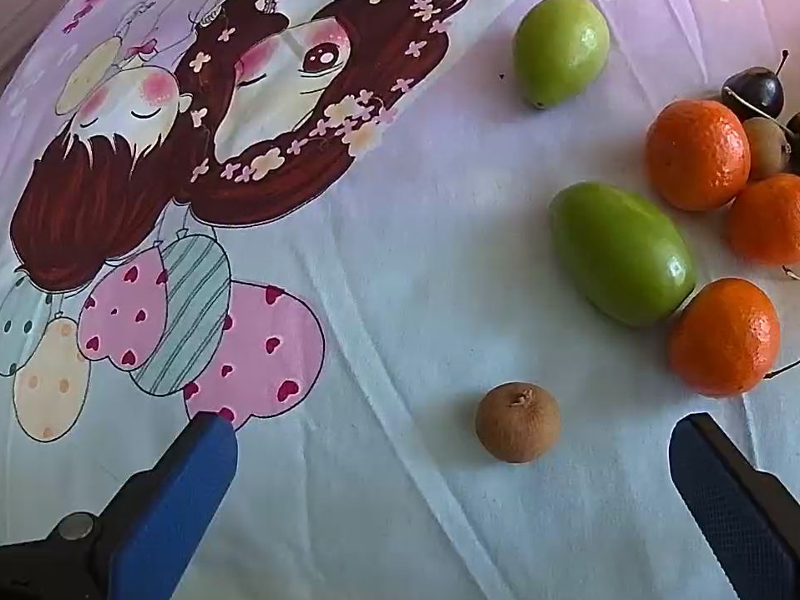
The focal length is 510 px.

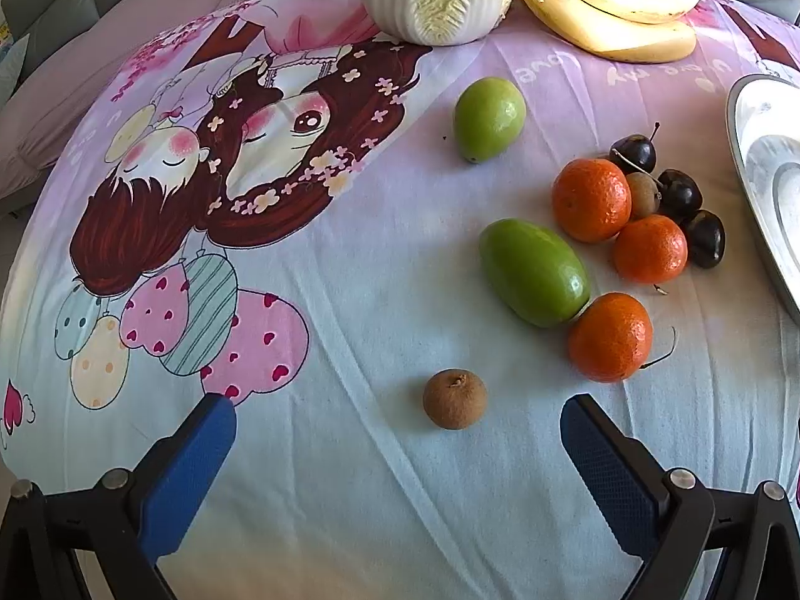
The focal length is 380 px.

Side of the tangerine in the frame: right.
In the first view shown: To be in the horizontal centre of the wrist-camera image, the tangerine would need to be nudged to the left.
